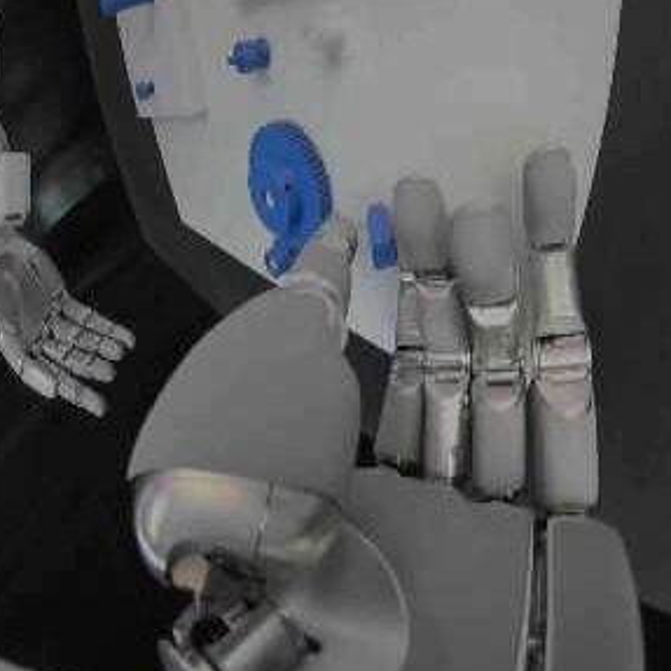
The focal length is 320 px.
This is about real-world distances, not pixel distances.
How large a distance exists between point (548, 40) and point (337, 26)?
0.261 feet

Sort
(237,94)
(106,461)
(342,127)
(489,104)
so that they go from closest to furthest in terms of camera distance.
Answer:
(489,104)
(342,127)
(237,94)
(106,461)

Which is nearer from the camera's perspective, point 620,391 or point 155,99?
point 620,391

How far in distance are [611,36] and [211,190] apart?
11.08 inches

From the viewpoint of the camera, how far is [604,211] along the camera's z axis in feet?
0.27

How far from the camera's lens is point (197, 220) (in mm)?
318

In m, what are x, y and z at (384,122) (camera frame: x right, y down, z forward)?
(0.019, -0.070, 0.117)

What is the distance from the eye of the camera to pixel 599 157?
7.4 cm

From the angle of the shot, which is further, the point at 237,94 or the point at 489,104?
the point at 237,94

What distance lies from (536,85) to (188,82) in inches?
8.34

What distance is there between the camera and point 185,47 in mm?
165

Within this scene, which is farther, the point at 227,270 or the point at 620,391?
the point at 227,270

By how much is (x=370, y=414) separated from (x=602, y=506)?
195 millimetres

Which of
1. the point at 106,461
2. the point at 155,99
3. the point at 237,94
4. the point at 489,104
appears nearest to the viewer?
the point at 489,104

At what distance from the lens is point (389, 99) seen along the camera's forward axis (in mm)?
110

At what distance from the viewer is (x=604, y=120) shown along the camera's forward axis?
64 millimetres

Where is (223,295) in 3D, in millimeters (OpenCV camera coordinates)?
(-142, -38, 388)

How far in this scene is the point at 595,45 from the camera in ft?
0.18

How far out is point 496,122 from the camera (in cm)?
8.8

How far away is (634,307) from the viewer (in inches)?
3.42

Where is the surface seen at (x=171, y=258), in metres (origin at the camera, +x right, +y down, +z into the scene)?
(-0.286, -0.101, 0.507)

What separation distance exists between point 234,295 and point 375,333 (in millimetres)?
212
